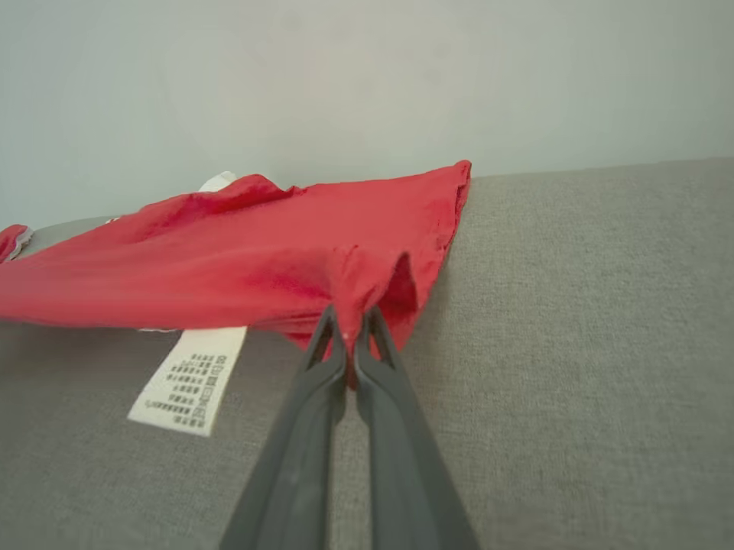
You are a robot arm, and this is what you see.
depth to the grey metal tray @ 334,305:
not in the image
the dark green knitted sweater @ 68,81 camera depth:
not found
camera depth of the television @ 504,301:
can't see any television
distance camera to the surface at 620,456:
137 millimeters
